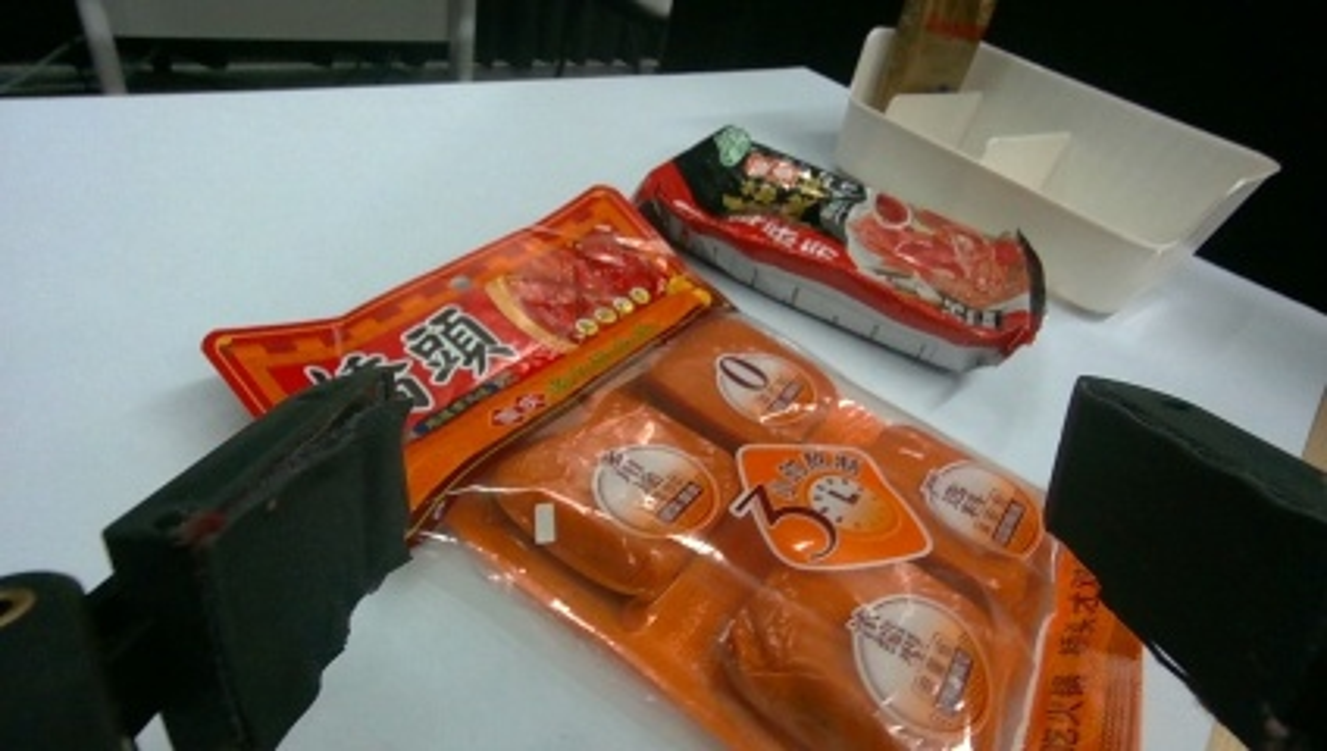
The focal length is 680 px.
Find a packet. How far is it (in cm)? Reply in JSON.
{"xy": [927, 286], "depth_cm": 31.8}
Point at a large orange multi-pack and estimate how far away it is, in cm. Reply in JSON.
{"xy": [818, 571], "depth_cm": 17.8}
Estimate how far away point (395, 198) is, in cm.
32.2
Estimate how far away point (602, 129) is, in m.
0.450
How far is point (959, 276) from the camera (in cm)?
34.3
